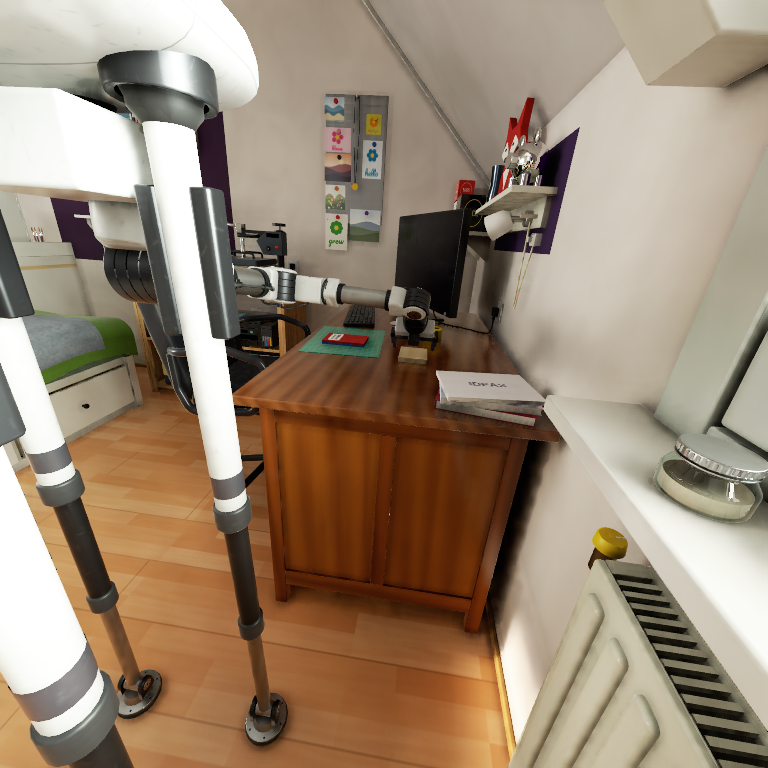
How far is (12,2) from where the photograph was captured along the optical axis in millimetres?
236

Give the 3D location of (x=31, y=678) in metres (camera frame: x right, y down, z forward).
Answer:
(-0.275, 0.230, 0.266)

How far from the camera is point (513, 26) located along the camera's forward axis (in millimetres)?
904

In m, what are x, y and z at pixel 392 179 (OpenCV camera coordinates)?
(0.053, -1.281, 2.131)

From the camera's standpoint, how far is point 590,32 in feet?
2.30

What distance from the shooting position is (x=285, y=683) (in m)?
0.91

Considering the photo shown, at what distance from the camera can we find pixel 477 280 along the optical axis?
2.15 meters

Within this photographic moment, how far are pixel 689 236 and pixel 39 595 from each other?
2.505 feet

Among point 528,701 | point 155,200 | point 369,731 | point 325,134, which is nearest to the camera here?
point 155,200

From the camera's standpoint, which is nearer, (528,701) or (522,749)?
(522,749)

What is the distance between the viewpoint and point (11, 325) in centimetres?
47.7

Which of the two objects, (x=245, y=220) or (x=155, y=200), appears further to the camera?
(x=245, y=220)

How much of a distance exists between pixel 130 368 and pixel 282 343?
95.3 centimetres

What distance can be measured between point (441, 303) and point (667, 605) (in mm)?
1236

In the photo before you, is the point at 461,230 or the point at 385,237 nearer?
the point at 461,230

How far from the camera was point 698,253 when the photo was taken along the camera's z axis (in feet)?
1.39

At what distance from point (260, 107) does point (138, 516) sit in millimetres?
2340

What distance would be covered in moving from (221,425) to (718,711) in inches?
22.97

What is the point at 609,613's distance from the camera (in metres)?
0.37

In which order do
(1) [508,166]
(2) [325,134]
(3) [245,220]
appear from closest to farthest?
(1) [508,166]
(2) [325,134]
(3) [245,220]

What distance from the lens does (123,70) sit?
303 millimetres

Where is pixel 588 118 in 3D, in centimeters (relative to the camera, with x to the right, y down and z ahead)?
(46.9, -60.9, 78.1)

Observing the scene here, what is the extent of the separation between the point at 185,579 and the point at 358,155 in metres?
2.33
